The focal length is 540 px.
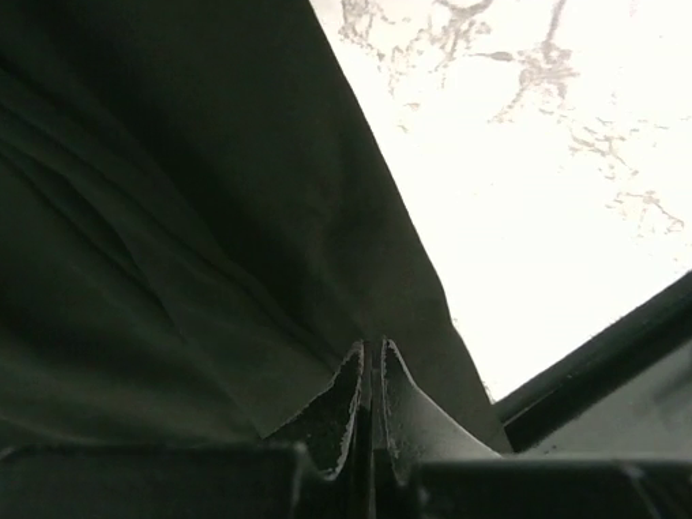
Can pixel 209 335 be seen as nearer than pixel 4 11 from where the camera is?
No

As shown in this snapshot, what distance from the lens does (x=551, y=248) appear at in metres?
0.198

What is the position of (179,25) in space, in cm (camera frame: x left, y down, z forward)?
(4.1, -5.7, 13.6)

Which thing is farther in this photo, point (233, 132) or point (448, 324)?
point (448, 324)

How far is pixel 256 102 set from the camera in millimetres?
148

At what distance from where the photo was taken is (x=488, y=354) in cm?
21.2

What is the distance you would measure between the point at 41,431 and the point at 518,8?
0.198 m

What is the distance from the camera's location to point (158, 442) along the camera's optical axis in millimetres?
185

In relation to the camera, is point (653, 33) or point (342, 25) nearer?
point (342, 25)

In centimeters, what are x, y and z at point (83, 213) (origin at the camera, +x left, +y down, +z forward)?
(7.2, -1.3, 15.2)

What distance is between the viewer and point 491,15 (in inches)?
6.17

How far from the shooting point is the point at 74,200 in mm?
150

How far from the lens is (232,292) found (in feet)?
0.550

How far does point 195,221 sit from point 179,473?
0.133 m

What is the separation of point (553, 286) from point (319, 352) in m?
0.096

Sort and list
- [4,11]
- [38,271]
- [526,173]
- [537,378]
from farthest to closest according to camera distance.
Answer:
[537,378]
[526,173]
[38,271]
[4,11]

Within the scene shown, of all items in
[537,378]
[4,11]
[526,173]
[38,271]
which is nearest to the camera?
[4,11]

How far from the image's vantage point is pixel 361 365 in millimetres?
122

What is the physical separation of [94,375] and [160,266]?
42mm

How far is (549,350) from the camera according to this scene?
0.221 metres

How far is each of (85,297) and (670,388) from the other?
261 millimetres

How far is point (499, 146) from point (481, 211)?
0.023 metres

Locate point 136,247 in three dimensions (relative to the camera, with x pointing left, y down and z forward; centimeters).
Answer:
(5.9, -0.3, 15.5)
